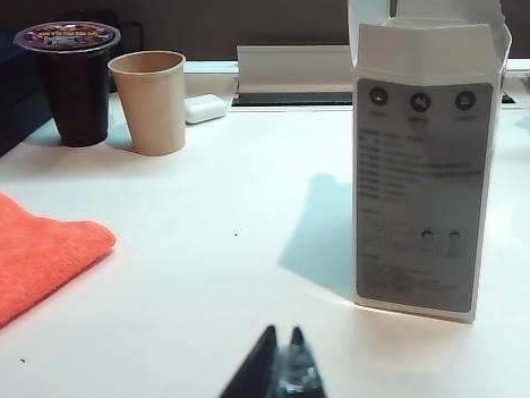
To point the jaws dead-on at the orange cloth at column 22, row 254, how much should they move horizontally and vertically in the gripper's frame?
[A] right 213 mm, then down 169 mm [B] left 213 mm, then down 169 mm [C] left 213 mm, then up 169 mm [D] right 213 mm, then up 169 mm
B
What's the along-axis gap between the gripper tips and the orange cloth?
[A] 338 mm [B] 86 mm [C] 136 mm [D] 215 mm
D
